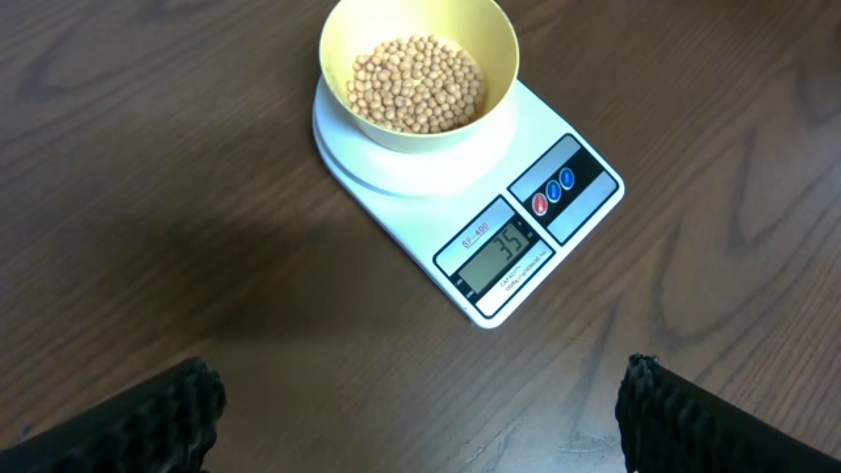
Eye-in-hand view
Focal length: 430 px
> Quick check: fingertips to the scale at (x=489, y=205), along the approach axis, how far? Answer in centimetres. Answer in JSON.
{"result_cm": 20.0}
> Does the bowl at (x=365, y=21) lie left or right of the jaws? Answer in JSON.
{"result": "left"}
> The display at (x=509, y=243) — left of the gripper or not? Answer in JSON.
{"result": false}
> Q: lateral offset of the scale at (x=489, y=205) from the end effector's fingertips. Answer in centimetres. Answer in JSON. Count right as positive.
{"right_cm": 4.6}
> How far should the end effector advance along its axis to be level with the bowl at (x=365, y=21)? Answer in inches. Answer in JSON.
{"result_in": 9.3}
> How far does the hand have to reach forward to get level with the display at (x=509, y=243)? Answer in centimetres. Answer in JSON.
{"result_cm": 18.5}
